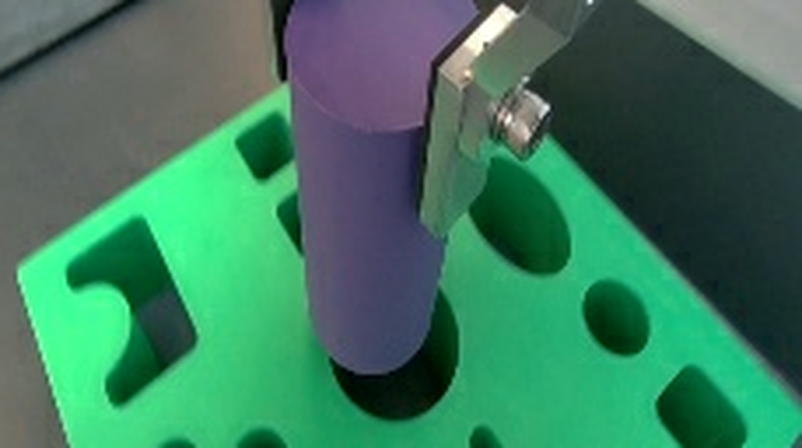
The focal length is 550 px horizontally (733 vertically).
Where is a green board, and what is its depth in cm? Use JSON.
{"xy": [579, 379], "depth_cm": 21.1}
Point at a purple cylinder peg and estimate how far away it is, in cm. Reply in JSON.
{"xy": [365, 36], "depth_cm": 13.5}
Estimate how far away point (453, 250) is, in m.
0.238
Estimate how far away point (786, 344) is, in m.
0.254
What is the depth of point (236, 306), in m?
0.229
